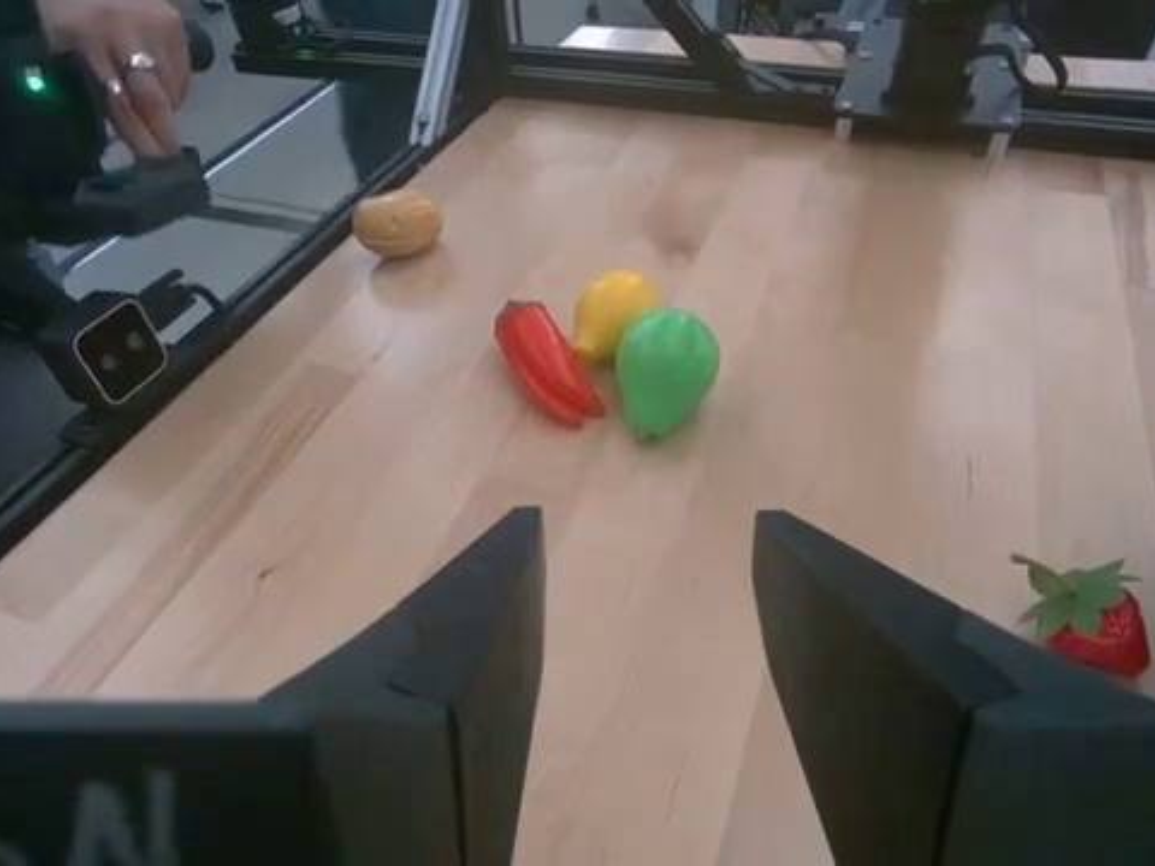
Is the red pepper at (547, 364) under 20 millimetres wide? no
The lemon stays put; to reach it, must the strawberry at (1086, 614) move farther from the camera or closer to it? farther
right or left: where does the lemon have to go to get to the strawberry at (1086, 614)? right
In the picture, would the red pepper be moved right or left to get to the strawberry at (1086, 614)? right
Looking at the picture, is the lemon down or up from the strawberry at (1086, 614)? Just say which. up
To put the red pepper at the strawberry at (1086, 614), which way in the frame must it move? Answer with up or down. down
Against the strawberry at (1086, 614), is the red pepper nearer to or farther from the camera? Reply closer or farther. farther
